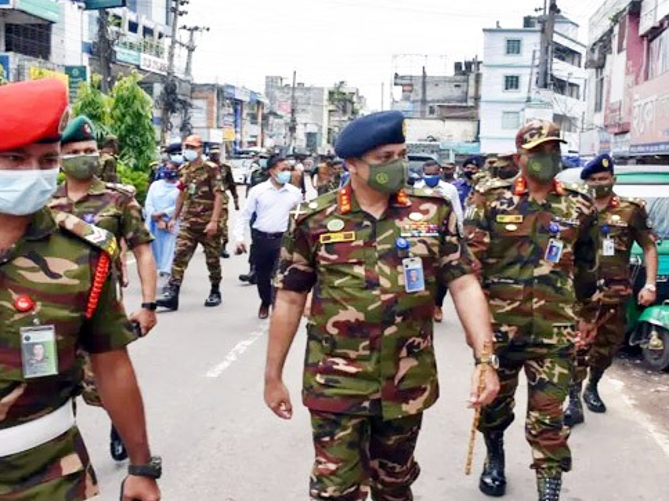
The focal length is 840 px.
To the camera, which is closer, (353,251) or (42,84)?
(42,84)

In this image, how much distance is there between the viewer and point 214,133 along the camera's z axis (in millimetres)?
59984

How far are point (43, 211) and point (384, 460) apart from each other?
174 cm

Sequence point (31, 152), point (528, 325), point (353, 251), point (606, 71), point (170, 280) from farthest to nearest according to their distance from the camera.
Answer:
point (606, 71), point (170, 280), point (528, 325), point (353, 251), point (31, 152)

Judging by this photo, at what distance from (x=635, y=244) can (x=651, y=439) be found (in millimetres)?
2688

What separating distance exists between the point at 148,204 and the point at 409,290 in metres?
7.50

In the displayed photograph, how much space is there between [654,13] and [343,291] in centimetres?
2431

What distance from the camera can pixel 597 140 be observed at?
31518 mm

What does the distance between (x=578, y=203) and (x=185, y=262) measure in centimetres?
636

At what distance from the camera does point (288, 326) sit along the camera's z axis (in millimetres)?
3470

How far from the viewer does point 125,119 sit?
20210 mm

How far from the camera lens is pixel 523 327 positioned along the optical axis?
14.2ft

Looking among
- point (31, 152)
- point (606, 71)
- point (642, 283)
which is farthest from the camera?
point (606, 71)

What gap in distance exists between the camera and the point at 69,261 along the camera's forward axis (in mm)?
2402

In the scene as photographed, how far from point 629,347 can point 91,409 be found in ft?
17.1

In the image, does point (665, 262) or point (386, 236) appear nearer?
point (386, 236)

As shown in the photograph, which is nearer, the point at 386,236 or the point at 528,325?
the point at 386,236

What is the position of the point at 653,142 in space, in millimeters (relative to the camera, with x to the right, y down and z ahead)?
(8160, -2761, 21417)

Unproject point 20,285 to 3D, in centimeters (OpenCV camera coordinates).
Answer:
(-86, 9, 232)

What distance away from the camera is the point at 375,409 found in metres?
3.32

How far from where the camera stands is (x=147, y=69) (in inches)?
1762

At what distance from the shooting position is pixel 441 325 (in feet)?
31.7

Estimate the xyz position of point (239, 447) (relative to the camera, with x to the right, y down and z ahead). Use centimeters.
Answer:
(-59, 124, 529)
